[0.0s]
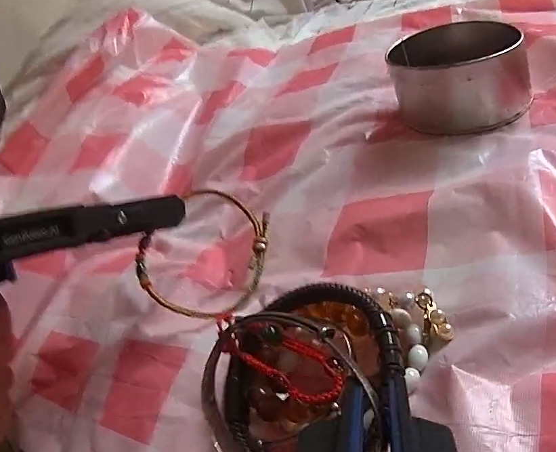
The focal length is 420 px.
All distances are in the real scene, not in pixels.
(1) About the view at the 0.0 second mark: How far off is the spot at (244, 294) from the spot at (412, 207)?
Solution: 10.5 centimetres
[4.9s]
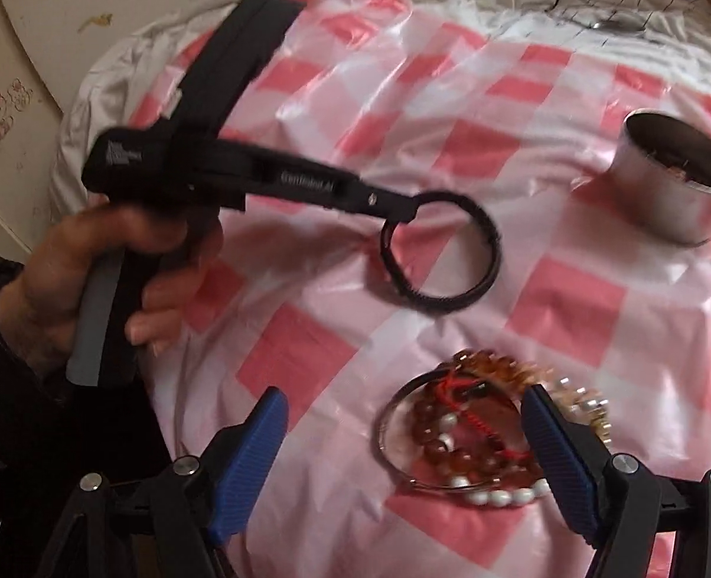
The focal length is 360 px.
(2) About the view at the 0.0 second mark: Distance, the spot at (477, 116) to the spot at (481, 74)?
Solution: 3.0 centimetres
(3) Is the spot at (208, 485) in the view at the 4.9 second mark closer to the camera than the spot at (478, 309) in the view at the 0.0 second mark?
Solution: yes
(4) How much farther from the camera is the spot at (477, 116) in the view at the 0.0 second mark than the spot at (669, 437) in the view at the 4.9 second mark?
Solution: 12.6 centimetres
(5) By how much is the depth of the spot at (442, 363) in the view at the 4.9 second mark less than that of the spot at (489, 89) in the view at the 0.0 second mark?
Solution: 4.7 centimetres
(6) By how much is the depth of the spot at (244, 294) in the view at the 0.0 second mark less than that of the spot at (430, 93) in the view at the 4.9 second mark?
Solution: 7.7 centimetres
